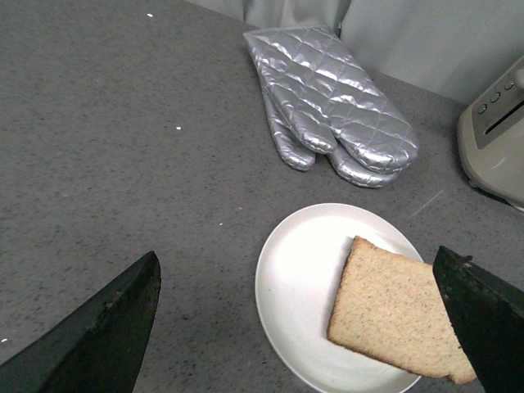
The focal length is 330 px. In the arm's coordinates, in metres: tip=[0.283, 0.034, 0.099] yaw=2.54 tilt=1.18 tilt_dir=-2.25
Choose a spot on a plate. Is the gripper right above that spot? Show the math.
Plate: at (295, 271)
Going straight down, the gripper lands at: (219, 376)
Offset right in the image ≈ 0.067 m
Offset up in the image ≈ 0.095 m
Image right, in the arm's axes = (cos(yaw), sin(yaw)) = (cos(2.54), sin(2.54)) = (-0.824, 0.566)
Image up, in the arm's axes = (-sin(yaw), cos(yaw)) = (-0.566, -0.824)
Move = offset right × image right + offset up × image up = 0.067 × (-0.824, 0.566) + 0.095 × (-0.566, -0.824) = (-0.109, -0.040) m
Goal = tip + move = (0.283, 0.034) + (-0.109, -0.040) = (0.174, -0.006) m
Distance to move = √((-0.109)² + (-0.040)²) = 0.116 m
Lined up (within 0.02 m)? 0.116 ≥ 0.02, so no
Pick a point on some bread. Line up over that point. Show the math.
Bread: at (397, 314)
Going straight down, the gripper lands at: (219, 376)
Offset right in the image ≈ 0.160 m
Offset up in the image ≈ 0.054 m
Image right, in the arm's axes = (cos(yaw), sin(yaw)) = (cos(2.54), sin(2.54)) = (-0.824, 0.566)
Image up, in the arm's axes = (-sin(yaw), cos(yaw)) = (-0.566, -0.824)
Move = offset right × image right + offset up × image up = 0.160 × (-0.824, 0.566) + 0.054 × (-0.566, -0.824) = (-0.162, 0.046) m
Goal = tip + move = (0.283, 0.034) + (-0.162, 0.046) = (0.121, 0.080) m
Distance to move = √((-0.162)² + 0.046²) = 0.168 m
Already lined up (within 0.02 m)? 0.168 ≥ 0.02, so no
